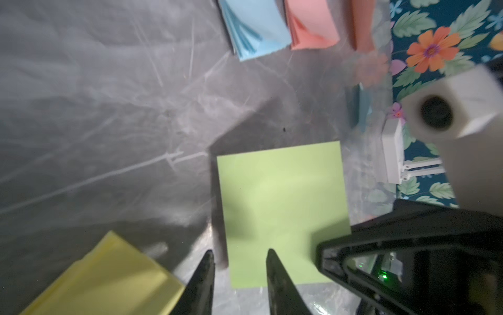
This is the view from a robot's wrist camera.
From the camera's perspective, if the gripper moves sideways to knock the curled pink page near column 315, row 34 aside, is the gripper side closest to the curled pink page its right or left?
right
A rangefinder aimed at the green square accidentally measured the curled pink page instead. Is the resulting reading for the green square too low or too high?
too high
Sideways bump of the curled pink page with the gripper: trailing edge is left or right, camera view?
left
If you set aside whichever of the green square and the curled pink page is farther from the camera, is the green square what remains?
yes
